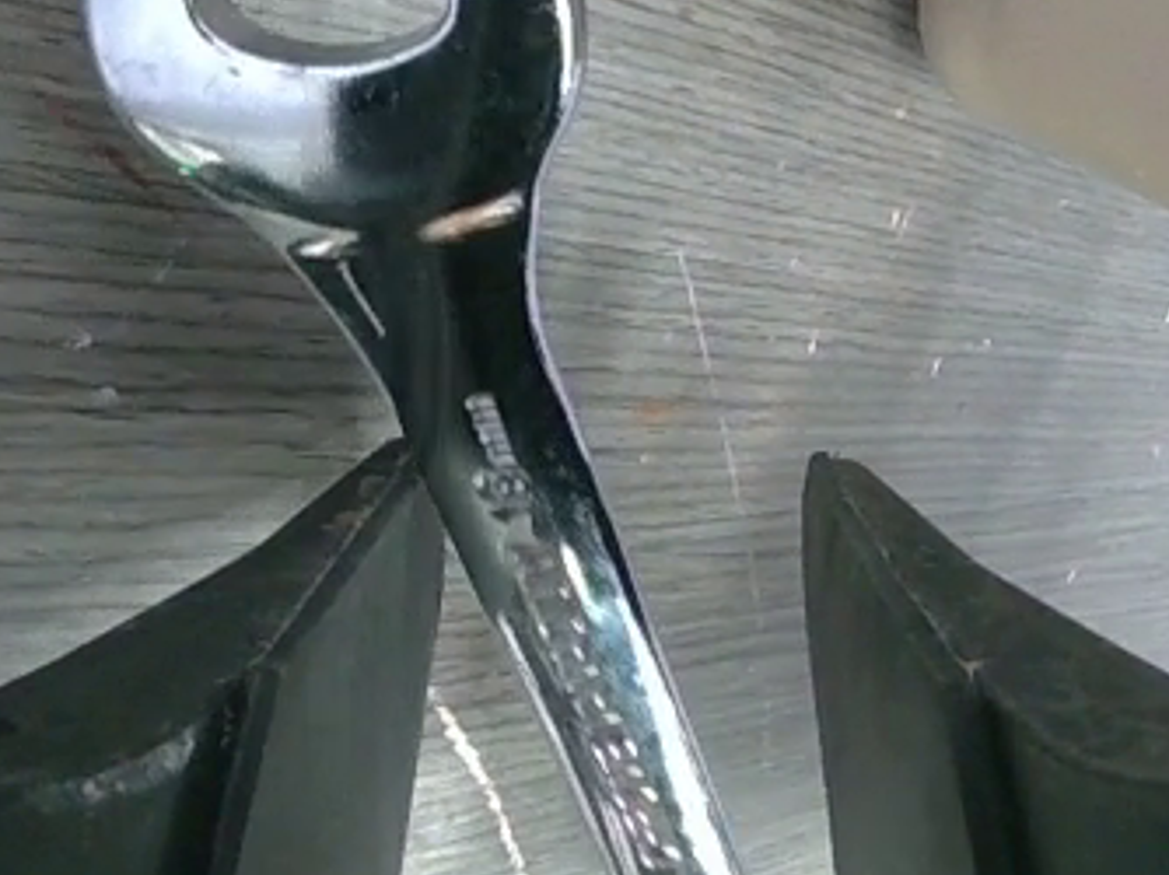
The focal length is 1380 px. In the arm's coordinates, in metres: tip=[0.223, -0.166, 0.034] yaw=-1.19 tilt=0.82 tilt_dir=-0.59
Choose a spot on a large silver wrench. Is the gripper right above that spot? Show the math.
Large silver wrench: pixel (383, 162)
Spot straight below the gripper: (493, 395)
Gap right in the picture: about -0.026 m
Gap up in the picture: about 0.042 m
Picture right, in the arm's axes = (cos(yaw), sin(yaw)) = (cos(-1.19), sin(-1.19)) = (0.372, -0.928)
Picture up, in the arm's axes = (-sin(yaw), cos(yaw)) = (0.928, 0.372)
Move = gap right * picture right + gap up * picture up = -0.026 * (0.372, -0.928) + 0.042 * (0.928, 0.372) = (0.029, 0.040) m
Target = tip + move = (0.223, -0.166) + (0.029, 0.040) = (0.252, -0.126) m
Length of the move = sqrt(0.029^2 + 0.040^2) = 0.049 m
Lined up (within 0.02 m)? 0.049 >= 0.02, so no
